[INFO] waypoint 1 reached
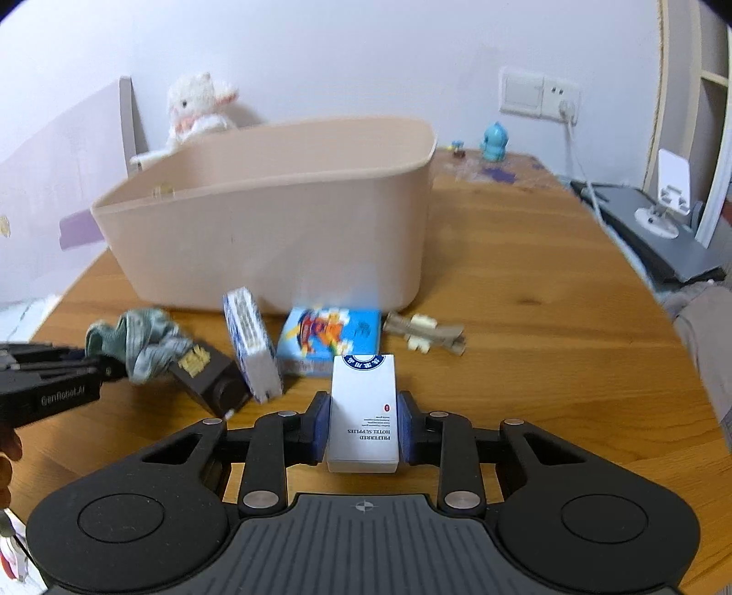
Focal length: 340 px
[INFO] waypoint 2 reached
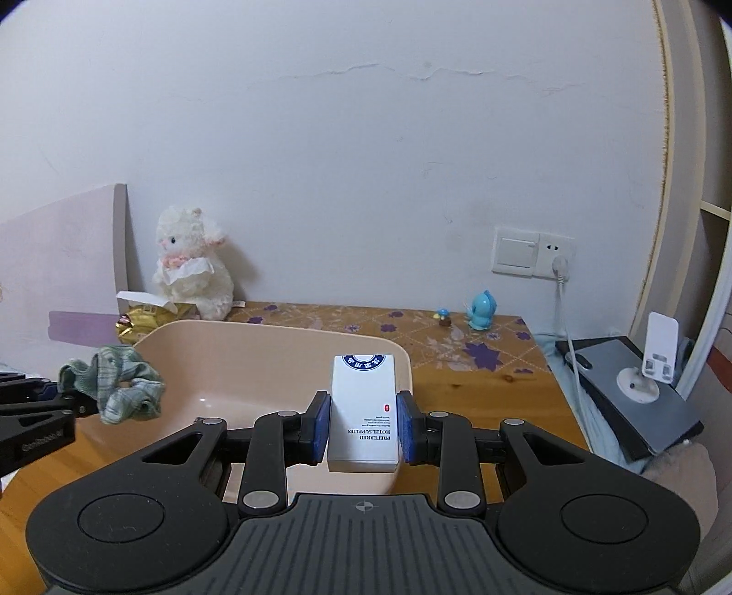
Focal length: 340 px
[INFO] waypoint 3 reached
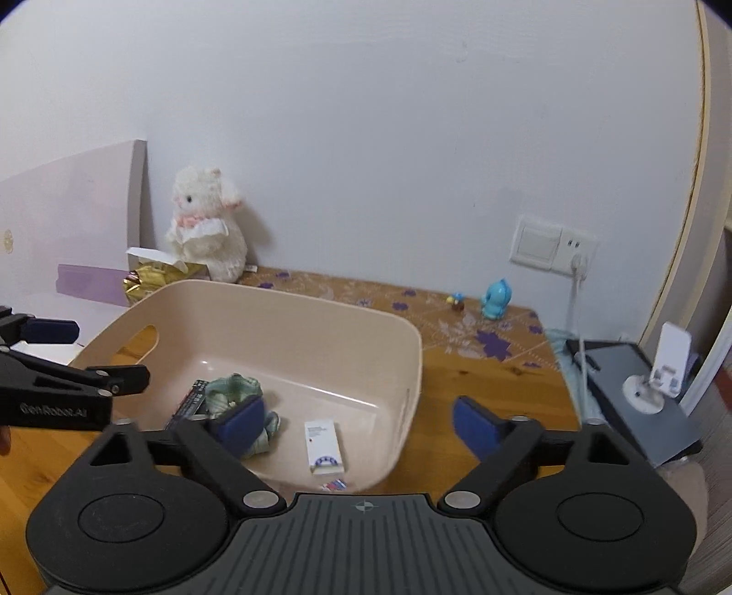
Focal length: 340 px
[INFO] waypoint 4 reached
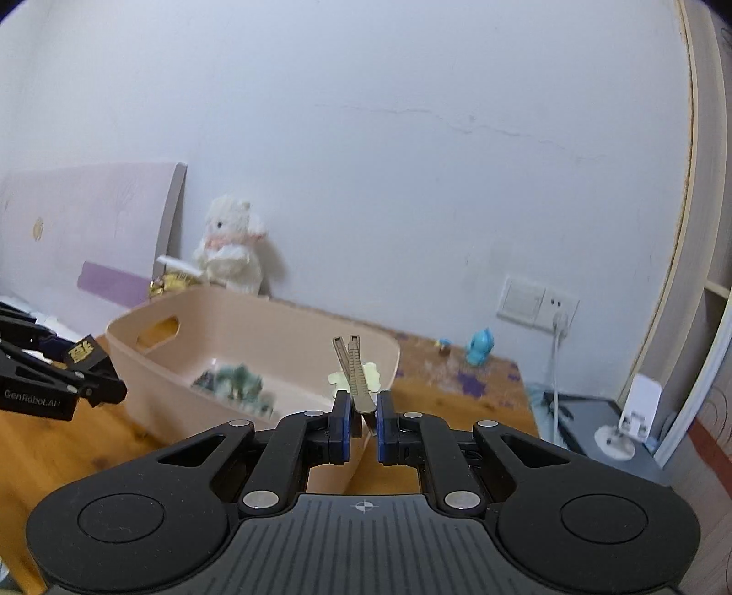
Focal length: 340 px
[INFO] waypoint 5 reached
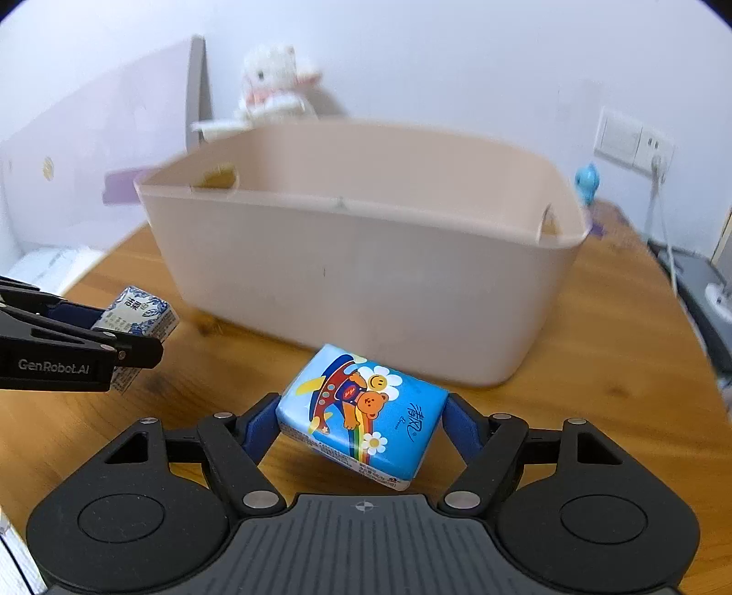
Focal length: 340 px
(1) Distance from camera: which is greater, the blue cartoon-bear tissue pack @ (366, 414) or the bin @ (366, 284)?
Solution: The bin is farther.
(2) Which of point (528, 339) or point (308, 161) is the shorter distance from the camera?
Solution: Point (528, 339) is the nearer one.
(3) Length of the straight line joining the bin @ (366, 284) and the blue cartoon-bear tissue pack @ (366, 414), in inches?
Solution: 3.0 inches
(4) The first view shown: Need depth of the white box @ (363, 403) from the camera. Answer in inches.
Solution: The camera is 5.6 inches from the white box @ (363, 403).
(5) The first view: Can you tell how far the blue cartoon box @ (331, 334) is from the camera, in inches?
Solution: I'd say 8.8 inches.
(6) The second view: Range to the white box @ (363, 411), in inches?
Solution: Approximately 5.4 inches.
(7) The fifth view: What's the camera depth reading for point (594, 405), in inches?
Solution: 7.8 inches.
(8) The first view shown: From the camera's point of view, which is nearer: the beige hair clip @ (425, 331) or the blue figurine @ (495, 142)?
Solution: Pretty sure it's the beige hair clip.
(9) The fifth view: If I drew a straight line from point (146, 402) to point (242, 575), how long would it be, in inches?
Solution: Looks like 8.4 inches.
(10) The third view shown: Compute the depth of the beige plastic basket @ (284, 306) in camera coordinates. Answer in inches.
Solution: Looks like 14.3 inches.
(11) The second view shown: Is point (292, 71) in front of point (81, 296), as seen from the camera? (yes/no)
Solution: Yes.
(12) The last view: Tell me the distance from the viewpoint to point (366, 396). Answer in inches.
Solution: It's roughly 4.9 inches from the lens.
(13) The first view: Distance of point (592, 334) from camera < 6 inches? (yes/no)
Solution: No.
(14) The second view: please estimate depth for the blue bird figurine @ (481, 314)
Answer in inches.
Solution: It's roughly 23.3 inches from the lens.
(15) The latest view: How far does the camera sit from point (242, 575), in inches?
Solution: Maybe 1.5 inches.
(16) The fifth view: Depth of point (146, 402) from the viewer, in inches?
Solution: It's roughly 7.9 inches from the lens.
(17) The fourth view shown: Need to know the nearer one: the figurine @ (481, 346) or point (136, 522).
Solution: Point (136, 522) is closest.
